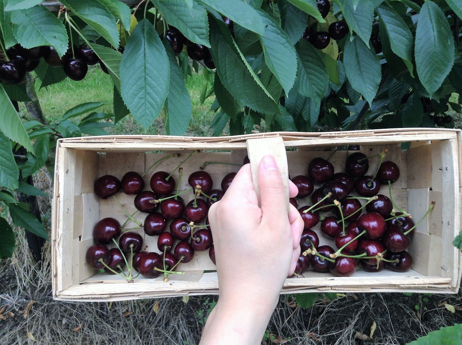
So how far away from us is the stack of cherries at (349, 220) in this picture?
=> The z-distance from the camera to the stack of cherries at (349, 220) is 17.2 inches.
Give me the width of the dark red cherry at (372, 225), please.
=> The dark red cherry at (372, 225) measures 1.0 inches across.
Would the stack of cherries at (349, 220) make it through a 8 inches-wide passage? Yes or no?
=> yes
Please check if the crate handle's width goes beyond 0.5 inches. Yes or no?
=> yes
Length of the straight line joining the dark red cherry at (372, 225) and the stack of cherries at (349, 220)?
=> The actual distance between the dark red cherry at (372, 225) and the stack of cherries at (349, 220) is close to 1.4 inches.
